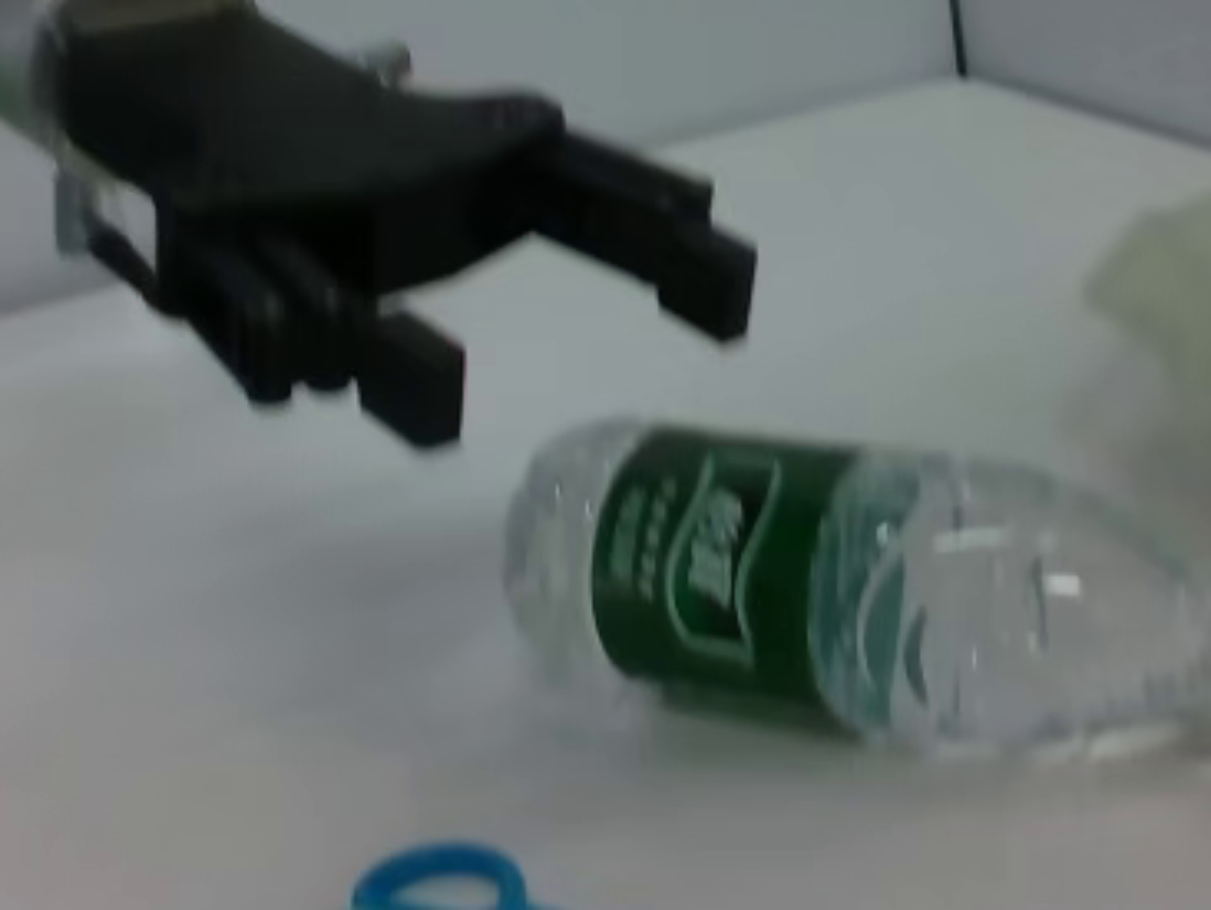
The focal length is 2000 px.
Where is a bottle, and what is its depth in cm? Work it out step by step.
Location: (908, 597)
Edge pixels: (912, 744), (944, 458)
Apparent size = √((944 − 912)² + (744 − 458)²) = 288 px
Physical size ≈ 5.8 cm
Depth = focal length × physical size / apparent size = 2000 × 5.8 / 288 = 40.3 cm
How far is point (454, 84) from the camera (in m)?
0.90
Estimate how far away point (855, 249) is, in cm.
74.9
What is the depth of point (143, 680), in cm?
51.0
